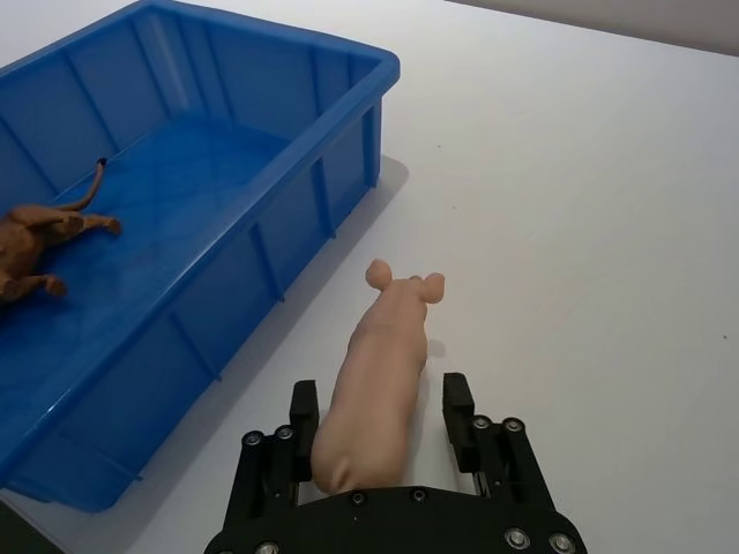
Looking through the camera, the pig seen at column 381, row 357 is about 161 mm away.
Looking through the camera, the box seen at column 334, row 173 is about 221 mm away.
Looking through the camera, the table seen at column 576, row 231 is about 249 mm away.
Looking through the camera, the spot at column 344, row 212 is about 252 mm away.
Looking through the camera, the spot at column 383, row 171 is about 284 mm away.
